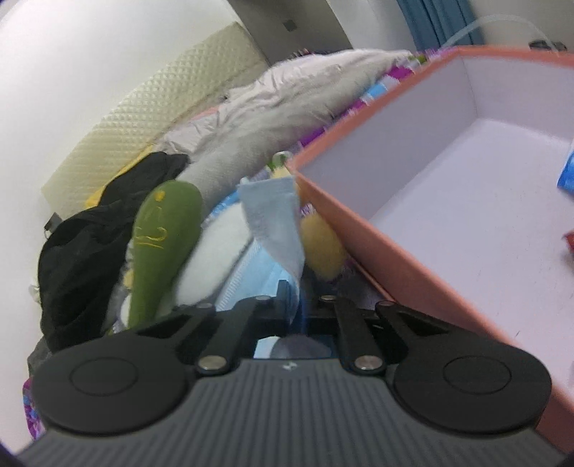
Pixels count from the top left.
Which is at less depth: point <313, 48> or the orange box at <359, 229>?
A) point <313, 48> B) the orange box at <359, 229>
B
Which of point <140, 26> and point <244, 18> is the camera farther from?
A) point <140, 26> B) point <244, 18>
B
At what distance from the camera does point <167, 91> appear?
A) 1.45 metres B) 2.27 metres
A
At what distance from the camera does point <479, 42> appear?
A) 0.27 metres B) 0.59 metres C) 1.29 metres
C
